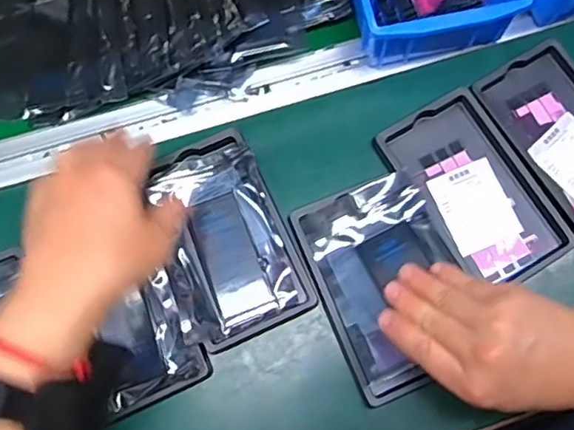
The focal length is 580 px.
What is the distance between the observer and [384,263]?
0.44 meters

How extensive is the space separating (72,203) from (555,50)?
1.344ft

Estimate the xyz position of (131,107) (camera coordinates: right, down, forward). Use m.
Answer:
(-0.131, -0.091, 0.500)

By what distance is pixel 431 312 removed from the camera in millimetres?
386

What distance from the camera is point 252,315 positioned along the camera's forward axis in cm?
44.9

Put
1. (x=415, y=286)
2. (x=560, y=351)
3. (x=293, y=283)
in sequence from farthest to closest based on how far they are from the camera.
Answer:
(x=293, y=283), (x=415, y=286), (x=560, y=351)

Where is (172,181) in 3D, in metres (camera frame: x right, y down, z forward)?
(-0.092, -0.027, 0.475)

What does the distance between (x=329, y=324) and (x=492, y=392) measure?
0.452 ft

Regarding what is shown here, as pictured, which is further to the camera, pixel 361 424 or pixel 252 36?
pixel 252 36

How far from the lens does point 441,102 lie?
480 millimetres

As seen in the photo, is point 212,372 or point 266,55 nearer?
point 212,372

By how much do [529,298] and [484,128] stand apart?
173 millimetres

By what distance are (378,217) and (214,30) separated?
0.670ft

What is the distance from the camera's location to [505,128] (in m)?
0.48

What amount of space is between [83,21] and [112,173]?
8.46 inches

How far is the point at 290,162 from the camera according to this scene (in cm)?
48.6

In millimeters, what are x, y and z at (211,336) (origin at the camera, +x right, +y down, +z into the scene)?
(-56, 92, 441)

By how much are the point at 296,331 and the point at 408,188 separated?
14.2 cm

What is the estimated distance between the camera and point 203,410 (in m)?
0.43

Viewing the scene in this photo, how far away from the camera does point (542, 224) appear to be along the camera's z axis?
46.0cm

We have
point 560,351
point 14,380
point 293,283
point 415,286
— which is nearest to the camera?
point 14,380

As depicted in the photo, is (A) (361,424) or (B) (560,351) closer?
(B) (560,351)

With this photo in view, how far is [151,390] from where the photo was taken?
433mm
